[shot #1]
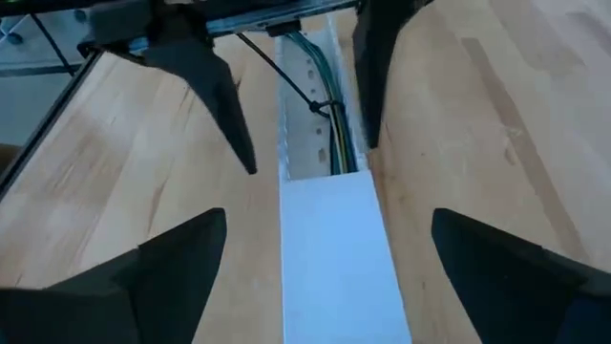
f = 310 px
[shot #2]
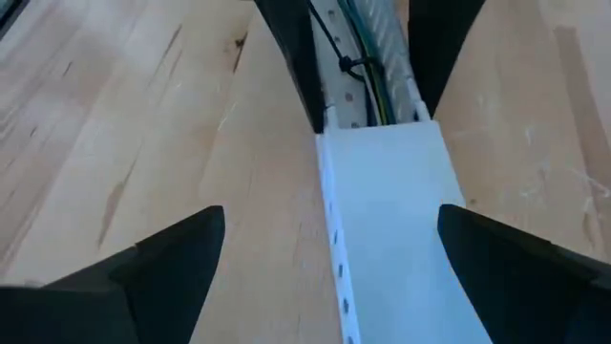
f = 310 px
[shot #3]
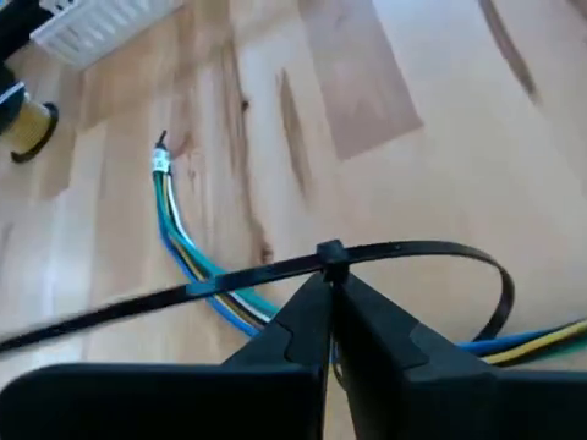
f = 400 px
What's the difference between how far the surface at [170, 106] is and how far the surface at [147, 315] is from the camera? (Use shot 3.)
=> Approx. 6.8 cm.
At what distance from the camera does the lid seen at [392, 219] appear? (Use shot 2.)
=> Approx. 11.7 cm.
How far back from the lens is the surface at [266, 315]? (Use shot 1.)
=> Approx. 17.9 cm.
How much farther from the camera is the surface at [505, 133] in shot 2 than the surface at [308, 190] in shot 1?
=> 2.6 cm.
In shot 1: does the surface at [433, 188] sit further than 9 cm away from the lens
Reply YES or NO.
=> YES.
